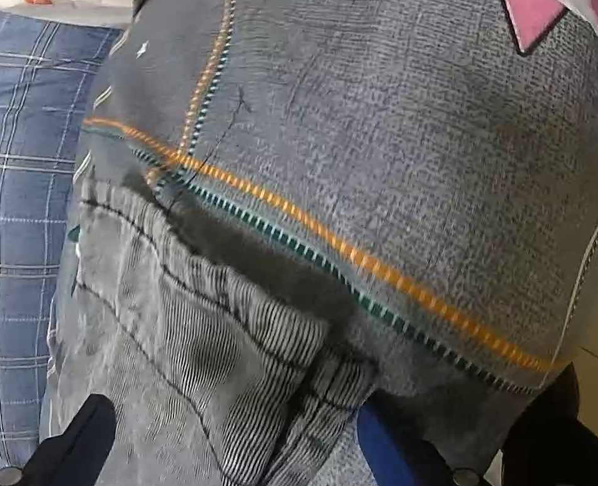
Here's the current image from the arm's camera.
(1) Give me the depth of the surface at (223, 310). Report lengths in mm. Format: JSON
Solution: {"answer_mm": 132}
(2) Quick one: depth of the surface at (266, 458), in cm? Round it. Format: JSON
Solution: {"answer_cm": 11}
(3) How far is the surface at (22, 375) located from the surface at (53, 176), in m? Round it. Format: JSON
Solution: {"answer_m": 0.33}
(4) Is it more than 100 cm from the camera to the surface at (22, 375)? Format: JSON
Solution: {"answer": false}
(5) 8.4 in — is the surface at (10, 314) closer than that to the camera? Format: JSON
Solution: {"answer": false}
